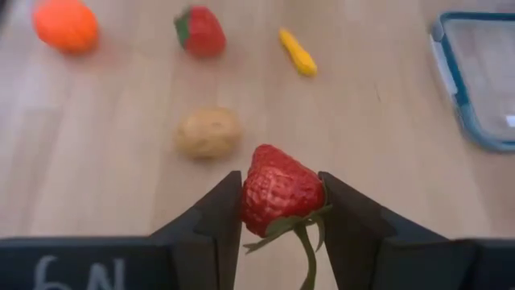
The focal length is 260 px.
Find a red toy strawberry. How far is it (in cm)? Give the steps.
Position in the image: (201, 35)
Opposite edges: (180, 42), (218, 23)
Size in the image = sqrt((218 - 180)**2 + (42 - 23)**2) = 42 px
Physical size ~ 4.1 cm
Distance from the camera = focal length * physical size / size in the image = 260 * 4.1 / 42 = 25.4 cm
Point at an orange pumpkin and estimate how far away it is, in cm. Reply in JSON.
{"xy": [63, 18], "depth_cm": 23.9}
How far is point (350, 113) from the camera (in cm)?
25.4
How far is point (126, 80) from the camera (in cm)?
25.9
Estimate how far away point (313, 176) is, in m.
0.097
